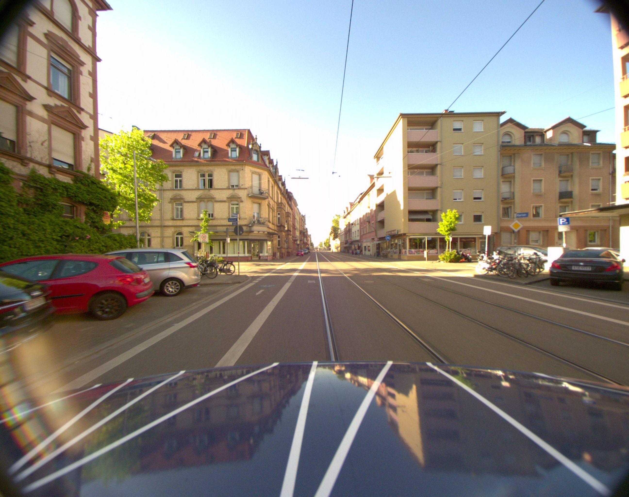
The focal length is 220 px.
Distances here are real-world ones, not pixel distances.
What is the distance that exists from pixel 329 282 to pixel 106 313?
791cm

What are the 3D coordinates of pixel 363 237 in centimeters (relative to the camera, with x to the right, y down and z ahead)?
(1152, -308, 5279)

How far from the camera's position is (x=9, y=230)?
7.20m

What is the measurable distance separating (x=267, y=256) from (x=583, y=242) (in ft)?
131

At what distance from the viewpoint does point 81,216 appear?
11.8m

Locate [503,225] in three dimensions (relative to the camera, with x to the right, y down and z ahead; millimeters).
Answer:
(23236, -3196, 27319)

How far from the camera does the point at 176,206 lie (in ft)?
92.0

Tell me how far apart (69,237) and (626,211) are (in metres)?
27.0

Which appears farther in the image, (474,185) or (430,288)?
(474,185)

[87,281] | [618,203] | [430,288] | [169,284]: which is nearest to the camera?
[87,281]

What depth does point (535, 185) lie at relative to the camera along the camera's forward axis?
27382 millimetres

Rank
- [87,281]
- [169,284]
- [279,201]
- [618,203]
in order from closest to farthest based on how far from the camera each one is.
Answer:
[87,281], [169,284], [618,203], [279,201]

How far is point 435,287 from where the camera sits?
30.2 feet

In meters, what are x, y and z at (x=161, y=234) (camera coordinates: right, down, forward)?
(-19.22, -2.08, 27.49)

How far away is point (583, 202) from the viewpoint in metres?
27.3

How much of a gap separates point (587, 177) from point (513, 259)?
100 ft

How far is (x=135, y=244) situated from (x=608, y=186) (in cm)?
4909

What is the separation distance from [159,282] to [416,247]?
3316 centimetres

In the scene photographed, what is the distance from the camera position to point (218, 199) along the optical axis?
90.0 feet

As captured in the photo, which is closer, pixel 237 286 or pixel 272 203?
pixel 237 286

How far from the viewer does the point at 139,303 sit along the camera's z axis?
5.37 meters

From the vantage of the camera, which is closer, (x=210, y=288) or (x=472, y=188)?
(x=210, y=288)

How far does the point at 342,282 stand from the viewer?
35.0 feet
